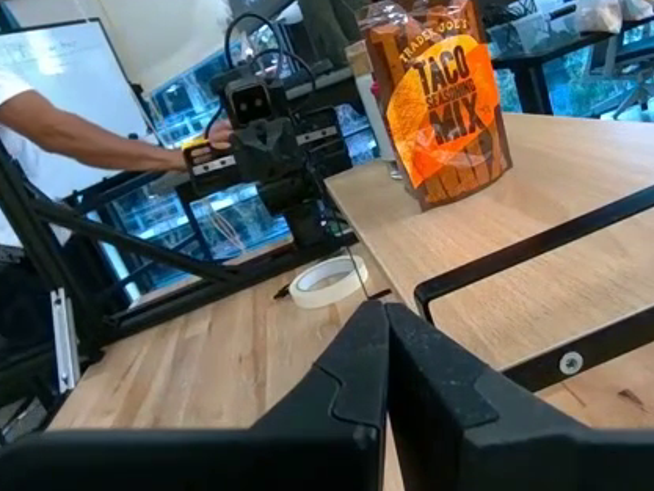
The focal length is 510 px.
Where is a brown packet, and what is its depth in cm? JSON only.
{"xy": [424, 30], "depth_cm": 28.7}
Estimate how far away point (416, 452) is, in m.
0.078
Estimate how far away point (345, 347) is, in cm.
8.1
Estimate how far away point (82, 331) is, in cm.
75.4
